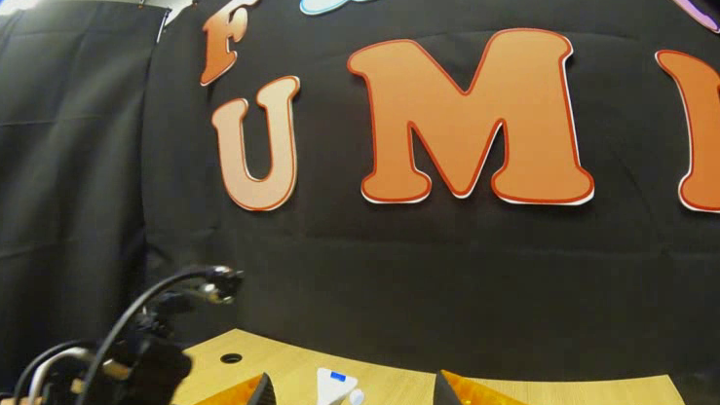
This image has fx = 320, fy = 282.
- Depth of the spot at (473, 33) from the viewer in centimetres?
- 37.9 cm
- Tell me the distance from the camera to the spot at (385, 298). (in centimetres)
- 50.2 cm
- Depth estimate for the spot at (241, 62), please. (in centimetres)
- 63.3 cm
- Which is the far one, the spot at (516, 173) or the spot at (388, 326)?
- The spot at (388, 326)
- What distance separates the spot at (304, 352) from the camera in centimetres?
- 59.9 cm
